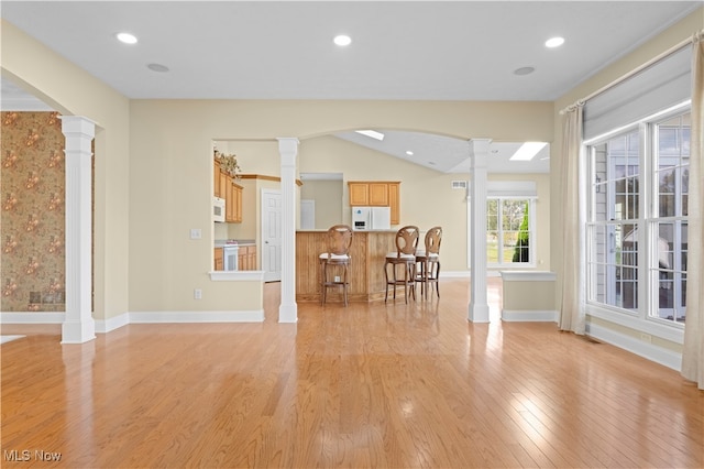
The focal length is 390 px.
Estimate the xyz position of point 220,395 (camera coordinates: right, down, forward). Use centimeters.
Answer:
(-85, 104, 255)

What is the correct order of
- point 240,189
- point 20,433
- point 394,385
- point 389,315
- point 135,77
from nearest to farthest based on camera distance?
point 20,433, point 394,385, point 135,77, point 389,315, point 240,189

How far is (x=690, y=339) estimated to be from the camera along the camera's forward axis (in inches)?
109

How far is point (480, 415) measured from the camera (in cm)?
226

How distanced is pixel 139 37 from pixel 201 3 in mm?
843

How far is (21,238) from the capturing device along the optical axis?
4574 millimetres

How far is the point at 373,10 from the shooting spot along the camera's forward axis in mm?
2881

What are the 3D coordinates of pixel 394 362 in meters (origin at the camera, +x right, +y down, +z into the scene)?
(0.35, 1.05, 3.24)

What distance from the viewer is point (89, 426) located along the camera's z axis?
2.14 meters

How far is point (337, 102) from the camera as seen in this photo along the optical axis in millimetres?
4824

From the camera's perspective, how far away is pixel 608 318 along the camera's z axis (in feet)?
12.8

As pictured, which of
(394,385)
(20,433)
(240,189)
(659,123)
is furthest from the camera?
(240,189)

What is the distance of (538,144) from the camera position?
8750 mm

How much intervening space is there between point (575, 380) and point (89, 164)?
4.79 metres

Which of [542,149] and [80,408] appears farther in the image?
[542,149]

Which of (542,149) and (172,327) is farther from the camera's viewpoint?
(542,149)

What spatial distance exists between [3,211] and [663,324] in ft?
22.4

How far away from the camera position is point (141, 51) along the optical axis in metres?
3.51

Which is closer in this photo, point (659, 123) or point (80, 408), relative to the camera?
point (80, 408)

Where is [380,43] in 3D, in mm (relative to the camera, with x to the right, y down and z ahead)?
(240, -1636, 3375)

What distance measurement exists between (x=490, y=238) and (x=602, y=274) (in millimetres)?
6031

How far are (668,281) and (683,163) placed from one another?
1013 millimetres

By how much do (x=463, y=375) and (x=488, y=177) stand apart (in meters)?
8.09
